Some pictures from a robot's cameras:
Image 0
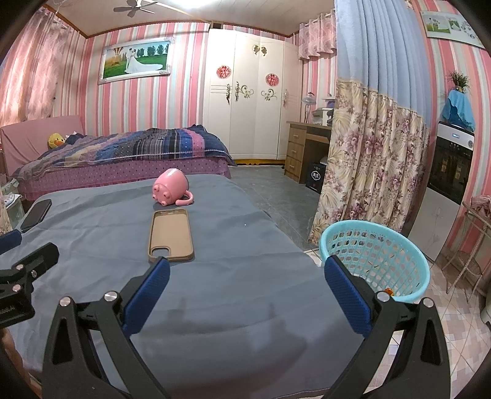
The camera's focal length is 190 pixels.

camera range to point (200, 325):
17 cm.
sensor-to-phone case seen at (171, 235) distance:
32 cm.
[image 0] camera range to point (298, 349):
15 cm.
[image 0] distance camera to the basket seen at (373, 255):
38 cm.
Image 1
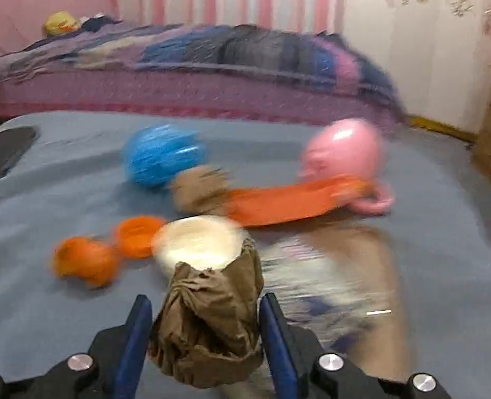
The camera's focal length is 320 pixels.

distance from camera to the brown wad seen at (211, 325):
10 cm.
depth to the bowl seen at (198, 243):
24 cm.
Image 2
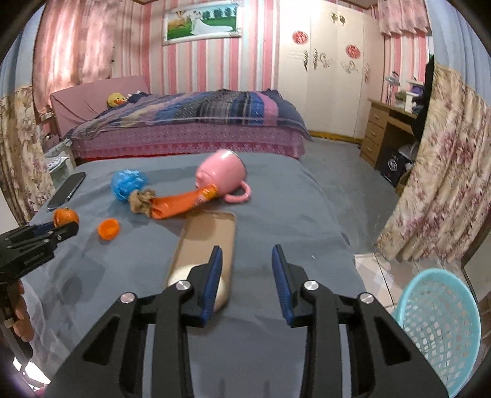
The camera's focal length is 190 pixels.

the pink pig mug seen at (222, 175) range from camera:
31 cm.
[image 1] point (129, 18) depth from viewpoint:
279 cm.
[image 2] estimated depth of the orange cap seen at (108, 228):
26 cm.
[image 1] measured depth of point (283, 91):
113 cm.
